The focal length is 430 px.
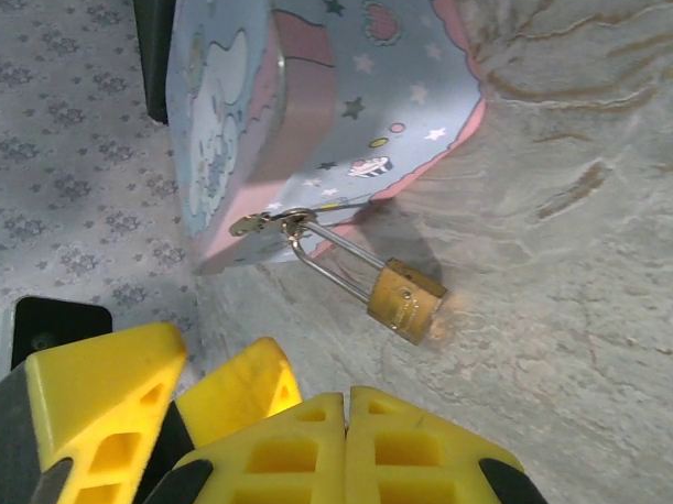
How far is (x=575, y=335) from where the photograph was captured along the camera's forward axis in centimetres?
12.3

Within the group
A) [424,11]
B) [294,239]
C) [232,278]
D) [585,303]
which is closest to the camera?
[585,303]

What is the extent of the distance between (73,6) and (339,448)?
2.850 ft

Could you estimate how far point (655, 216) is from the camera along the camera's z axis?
102mm

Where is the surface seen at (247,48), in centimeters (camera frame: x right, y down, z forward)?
(-2.7, -6.0, 12.7)

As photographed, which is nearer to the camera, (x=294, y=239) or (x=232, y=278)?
(x=294, y=239)

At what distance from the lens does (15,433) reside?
106 millimetres

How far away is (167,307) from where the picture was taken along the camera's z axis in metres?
0.708

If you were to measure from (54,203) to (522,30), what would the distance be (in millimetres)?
711

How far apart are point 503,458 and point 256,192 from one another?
0.376 feet

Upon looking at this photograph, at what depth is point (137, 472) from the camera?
11.2 cm

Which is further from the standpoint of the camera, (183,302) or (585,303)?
(183,302)

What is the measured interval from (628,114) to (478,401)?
10.7 centimetres

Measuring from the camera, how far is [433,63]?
13.4 cm

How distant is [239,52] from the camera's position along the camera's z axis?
0.439 feet

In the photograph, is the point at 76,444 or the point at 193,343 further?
the point at 193,343

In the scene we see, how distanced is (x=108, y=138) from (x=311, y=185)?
664 millimetres

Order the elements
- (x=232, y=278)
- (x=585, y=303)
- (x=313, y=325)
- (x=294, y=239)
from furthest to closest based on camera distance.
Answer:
(x=232, y=278) > (x=313, y=325) > (x=294, y=239) > (x=585, y=303)

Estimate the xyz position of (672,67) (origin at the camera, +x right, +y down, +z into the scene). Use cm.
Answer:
(7.6, -4.2, 9.6)

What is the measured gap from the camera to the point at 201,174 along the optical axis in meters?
0.205

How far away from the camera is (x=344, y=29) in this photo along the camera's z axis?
0.395 ft

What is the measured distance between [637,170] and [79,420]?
147 mm

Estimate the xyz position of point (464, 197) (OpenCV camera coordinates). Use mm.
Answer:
(47, -20, 157)
